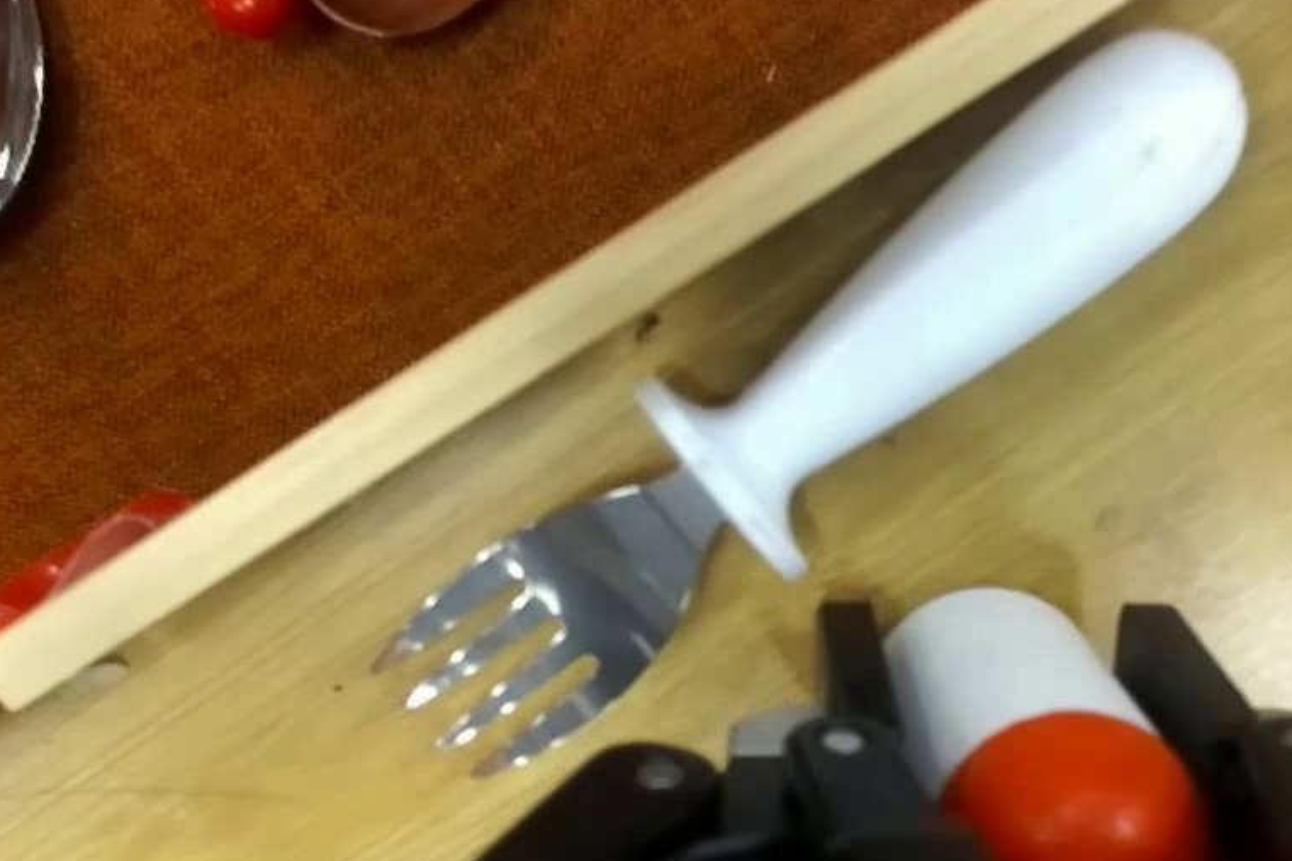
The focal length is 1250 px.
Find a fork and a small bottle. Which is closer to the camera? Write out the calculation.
Fork: at (1102, 168), depth ≈ 15.2 cm
Small bottle: at (1043, 763), depth ≈ 13.0 cm
Depths: 13.0 < 15.2
Closer: small bottle
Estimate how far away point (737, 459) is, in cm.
16.1
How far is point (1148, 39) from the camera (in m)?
0.153
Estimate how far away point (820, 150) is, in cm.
13.5
